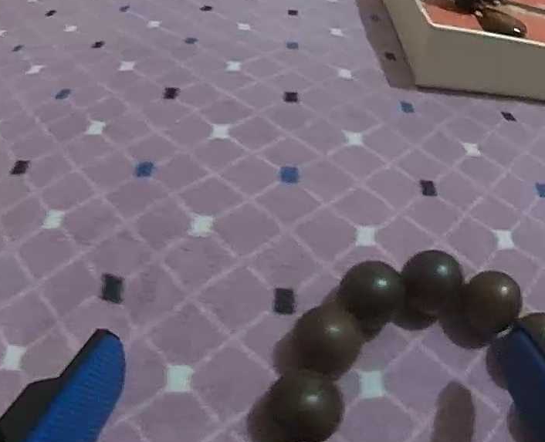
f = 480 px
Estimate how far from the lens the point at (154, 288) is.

About 14.0 centimeters.

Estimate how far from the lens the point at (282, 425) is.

About 10.2 centimeters.

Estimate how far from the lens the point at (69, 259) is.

About 14.4 centimeters.

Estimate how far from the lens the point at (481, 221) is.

About 16.4 centimeters.

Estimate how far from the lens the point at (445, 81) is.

About 21.4 centimeters.

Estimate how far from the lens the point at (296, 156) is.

About 18.1 centimeters.

